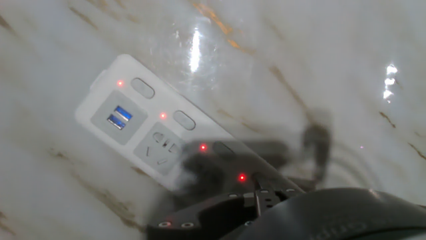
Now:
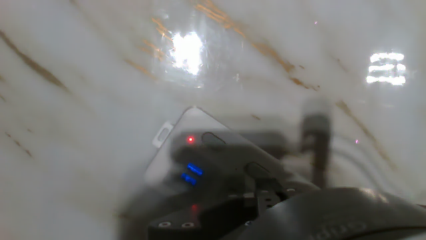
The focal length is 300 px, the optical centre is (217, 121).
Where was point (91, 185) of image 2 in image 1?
[30, 123]
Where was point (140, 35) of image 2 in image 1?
out of view
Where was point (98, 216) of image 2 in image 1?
[34, 154]
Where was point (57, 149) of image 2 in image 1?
[1, 86]
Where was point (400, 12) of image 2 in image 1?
out of view
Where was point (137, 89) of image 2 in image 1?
[80, 36]
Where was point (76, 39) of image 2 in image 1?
out of view
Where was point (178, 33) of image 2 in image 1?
out of view
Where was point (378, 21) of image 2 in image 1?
out of view
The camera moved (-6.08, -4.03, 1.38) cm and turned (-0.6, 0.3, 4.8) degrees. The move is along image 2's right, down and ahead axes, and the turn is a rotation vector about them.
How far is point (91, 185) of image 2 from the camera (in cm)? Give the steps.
In image 1: (30, 123)
Lens distortion: small
With the camera's turn undone = (30, 123) rotated by (0.6, -0.3, -4.8) degrees = (29, 136)
Disparity in x = 29 - 91 = -62 px
Pixels from centre = 29 - 217 = -188 px
Depth = (focal length * move right - pixels from centre * move ahead) / disparity = (300 * (-6.08) - (-188) * 1.38) / (-62) = (-1824 - (-259.44)) / (-62) = -1564.56 / (-62) = 25.2 cm
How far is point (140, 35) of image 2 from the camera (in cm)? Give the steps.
In image 1: out of view, so can't triangulate
Estimated depth ≈ 24.7 cm
